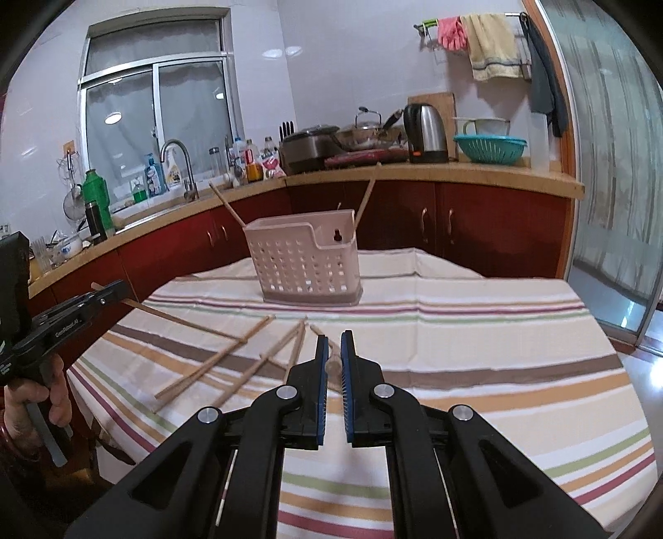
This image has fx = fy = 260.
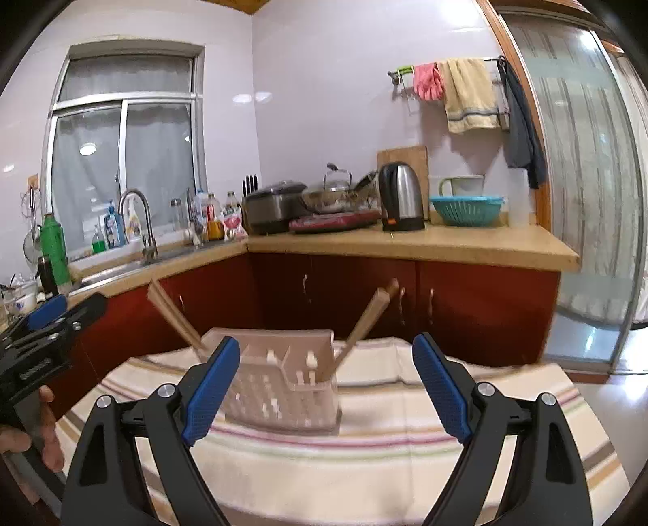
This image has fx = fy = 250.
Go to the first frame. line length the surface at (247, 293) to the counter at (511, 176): 663 millimetres.
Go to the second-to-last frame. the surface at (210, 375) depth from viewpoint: 308 millimetres.
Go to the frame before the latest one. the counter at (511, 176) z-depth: 455 millimetres.
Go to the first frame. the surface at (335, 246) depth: 373 millimetres.
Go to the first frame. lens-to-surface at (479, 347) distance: 278 millimetres.
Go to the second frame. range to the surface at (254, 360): 263 millimetres.
